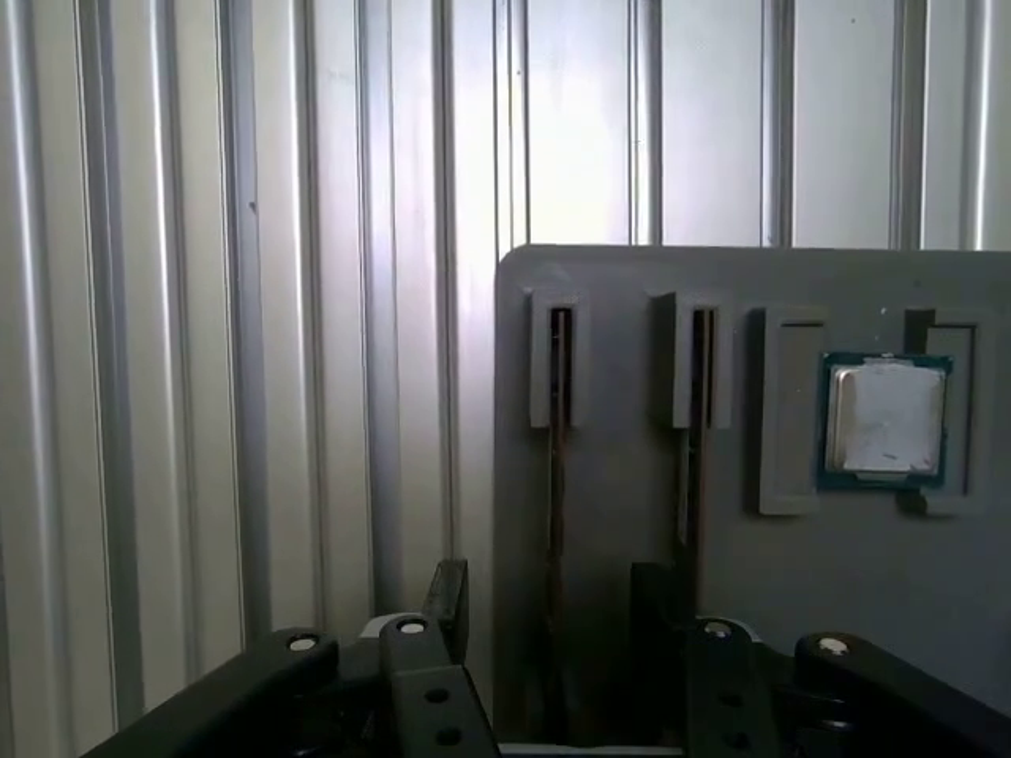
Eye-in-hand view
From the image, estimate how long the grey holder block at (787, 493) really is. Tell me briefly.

5.7 cm, roughly.

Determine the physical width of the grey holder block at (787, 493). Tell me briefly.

1.5 cm

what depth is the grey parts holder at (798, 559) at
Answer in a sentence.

I'd say 18.1 cm.

